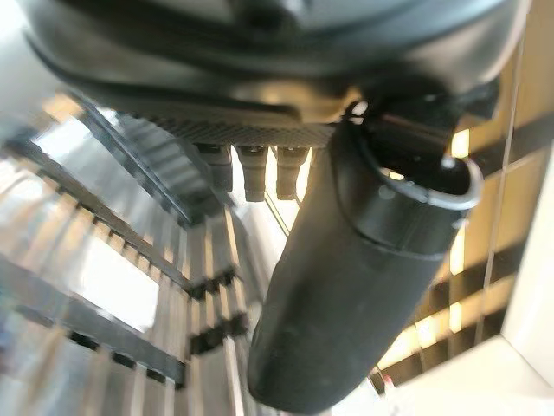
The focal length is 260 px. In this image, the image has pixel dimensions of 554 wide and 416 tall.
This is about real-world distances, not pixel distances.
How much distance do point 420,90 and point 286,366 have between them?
83mm

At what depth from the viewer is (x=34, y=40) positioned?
4.6 centimetres

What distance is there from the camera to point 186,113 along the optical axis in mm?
60

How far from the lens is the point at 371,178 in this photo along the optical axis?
51 mm

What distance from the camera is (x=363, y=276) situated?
0.198 feet

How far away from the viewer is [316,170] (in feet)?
0.21

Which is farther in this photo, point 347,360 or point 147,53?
point 347,360

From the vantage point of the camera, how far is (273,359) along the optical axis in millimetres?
85

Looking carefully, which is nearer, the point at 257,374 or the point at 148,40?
the point at 148,40

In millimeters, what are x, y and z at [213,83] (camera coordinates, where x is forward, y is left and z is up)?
(50, 15, 26)

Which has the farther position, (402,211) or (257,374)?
(257,374)

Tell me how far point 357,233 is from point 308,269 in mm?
18

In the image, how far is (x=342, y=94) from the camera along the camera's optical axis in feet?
0.17

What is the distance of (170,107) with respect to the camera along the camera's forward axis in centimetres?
5.8

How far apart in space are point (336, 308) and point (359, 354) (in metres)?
0.02

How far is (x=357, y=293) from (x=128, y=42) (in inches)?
2.65

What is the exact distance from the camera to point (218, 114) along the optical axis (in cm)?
6.0

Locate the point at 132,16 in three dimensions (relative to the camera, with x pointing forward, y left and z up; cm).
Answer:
(4.1, 2.5, 3.2)

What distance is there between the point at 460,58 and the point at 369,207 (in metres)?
0.03

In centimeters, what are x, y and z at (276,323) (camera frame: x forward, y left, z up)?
(8.0, 0.4, -3.1)
